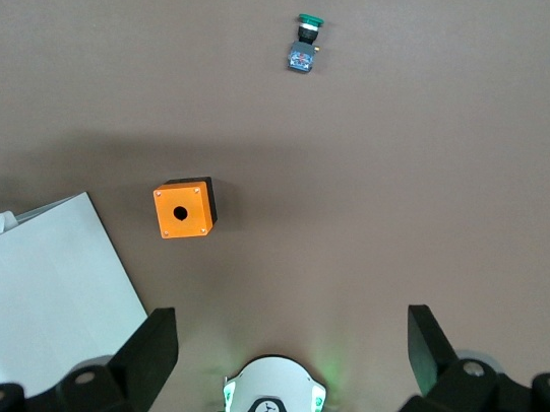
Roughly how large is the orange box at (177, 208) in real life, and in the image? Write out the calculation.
Real size ≈ 8.6 cm
Endpoints: (157, 210), (214, 205)
Apparent size = √((214 - 157)² + (210 - 205)²) = 57 px
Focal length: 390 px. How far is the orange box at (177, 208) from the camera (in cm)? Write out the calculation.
Distance = focal length × real size / apparent size = 390 × 8.6 / 57 = 58.8 cm
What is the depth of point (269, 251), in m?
0.677
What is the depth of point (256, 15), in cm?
58.5
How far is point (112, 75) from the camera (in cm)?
60.8
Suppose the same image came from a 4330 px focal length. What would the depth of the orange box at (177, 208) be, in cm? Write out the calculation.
Distance = focal length × real size / apparent size = 4330 × 8.6 / 57 = 653.3 cm
